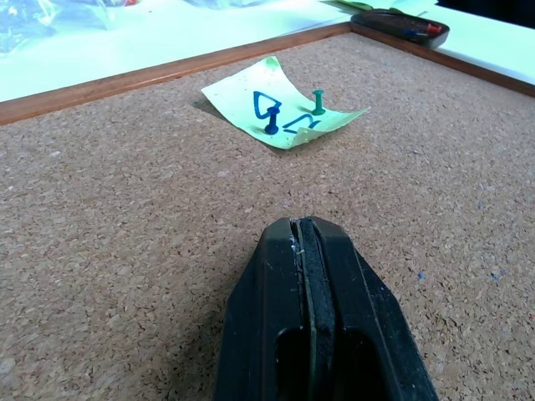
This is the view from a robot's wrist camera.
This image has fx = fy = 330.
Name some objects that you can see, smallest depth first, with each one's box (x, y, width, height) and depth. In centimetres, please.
cork board: [0, 33, 535, 367], 11.7 cm
blue push pin: [265, 107, 15, 28], 16.5 cm
green push pin: [312, 89, 14, 26], 18.2 cm
yellow-green sticky note: [202, 56, 167, 94], 18.4 cm
black plastic case: [350, 9, 100, 39], 33.1 cm

